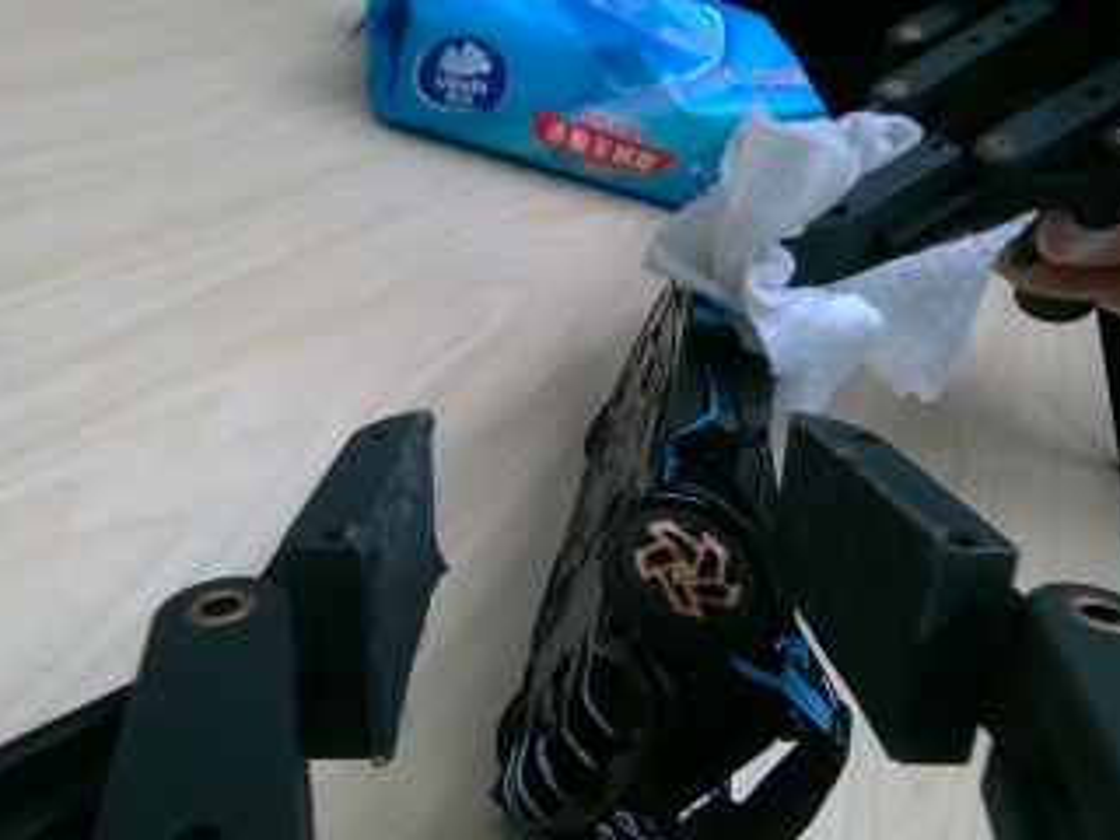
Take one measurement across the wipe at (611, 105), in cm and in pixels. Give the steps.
True span ≈ 18.7 cm
Edges: (376, 105), (824, 105)
Span in pixels = 824 - 376 = 448 px
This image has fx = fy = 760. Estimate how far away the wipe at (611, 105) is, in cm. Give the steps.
Distance = focal length × true span / span in pixels = 760 × 18.7 / 448 = 31.7 cm
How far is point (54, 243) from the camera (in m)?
0.207
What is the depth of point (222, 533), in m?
0.163
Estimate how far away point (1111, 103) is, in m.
0.152
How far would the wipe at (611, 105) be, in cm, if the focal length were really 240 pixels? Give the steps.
Distance = focal length × true span / span in pixels = 240 × 18.7 / 448 = 10.0 cm
